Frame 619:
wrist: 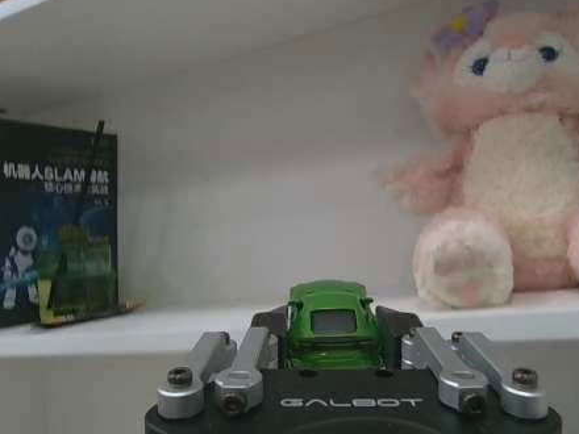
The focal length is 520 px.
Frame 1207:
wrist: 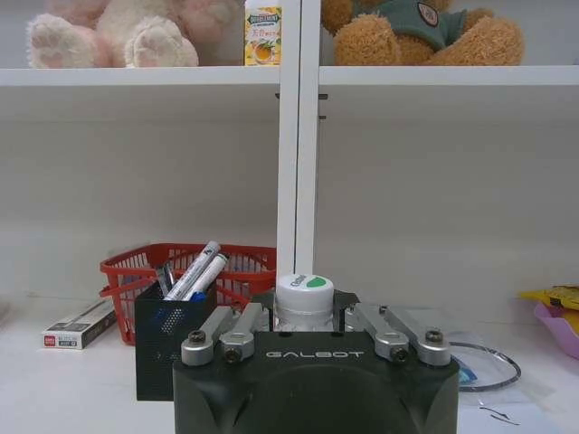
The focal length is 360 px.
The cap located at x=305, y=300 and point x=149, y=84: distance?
Approximately 11.6 in.
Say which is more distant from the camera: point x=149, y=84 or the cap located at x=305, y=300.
Point x=149, y=84.
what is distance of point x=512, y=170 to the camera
Approximately 22.3 in.
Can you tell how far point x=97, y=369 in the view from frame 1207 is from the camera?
Approximately 16.6 in.
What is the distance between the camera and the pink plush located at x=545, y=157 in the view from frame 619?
Approximately 15.8 in.
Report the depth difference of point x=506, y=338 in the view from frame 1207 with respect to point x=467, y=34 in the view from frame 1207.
Approximately 6.2 in.
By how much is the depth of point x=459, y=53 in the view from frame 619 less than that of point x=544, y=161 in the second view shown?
3.5 in.
